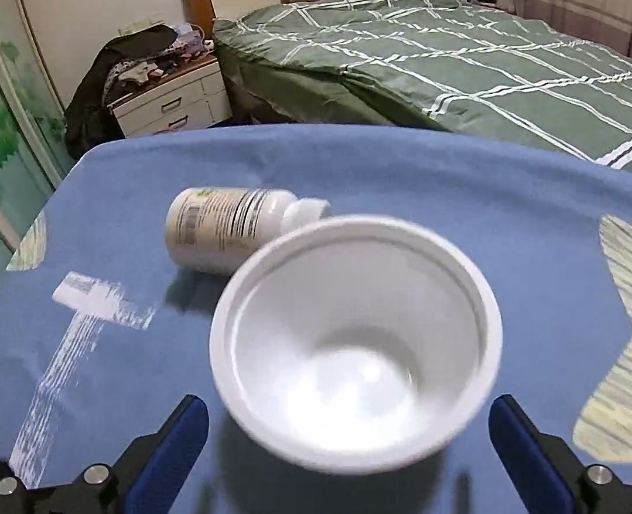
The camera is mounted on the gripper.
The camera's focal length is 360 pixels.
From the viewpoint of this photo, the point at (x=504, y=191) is 20.0 centimeters away.
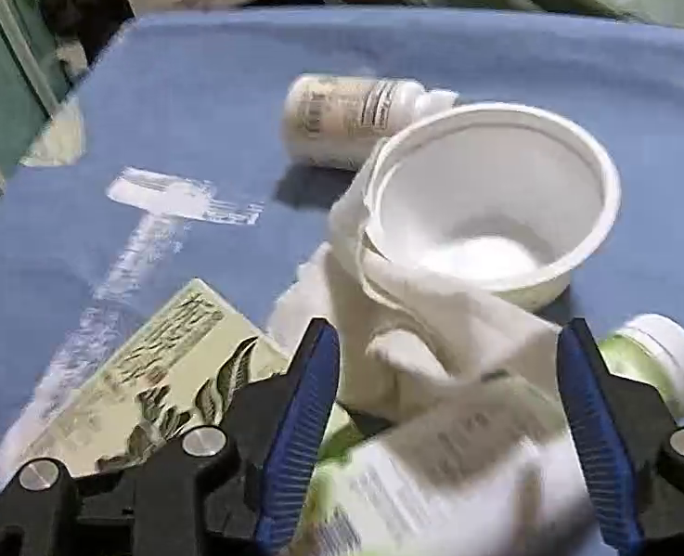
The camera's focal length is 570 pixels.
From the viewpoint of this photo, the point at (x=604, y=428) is 8.1 centimeters away.
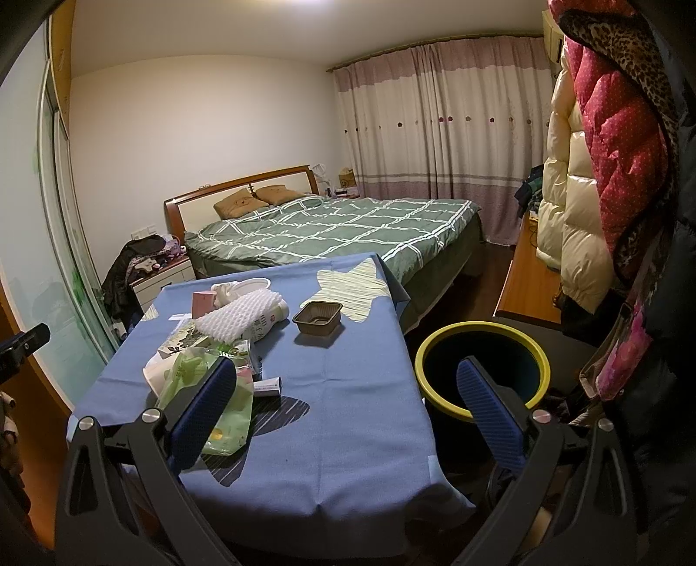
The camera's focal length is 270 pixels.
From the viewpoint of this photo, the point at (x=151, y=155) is 180.2 centimeters away.
